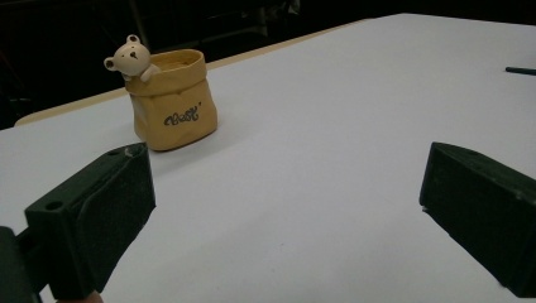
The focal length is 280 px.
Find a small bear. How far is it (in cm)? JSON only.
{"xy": [129, 61], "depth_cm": 21.5}
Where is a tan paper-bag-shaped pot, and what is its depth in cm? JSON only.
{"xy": [176, 115], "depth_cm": 25.3}
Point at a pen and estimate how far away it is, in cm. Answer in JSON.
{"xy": [512, 70], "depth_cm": 34.1}
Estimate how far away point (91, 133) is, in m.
0.32
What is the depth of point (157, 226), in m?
0.20
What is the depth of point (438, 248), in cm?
16.2
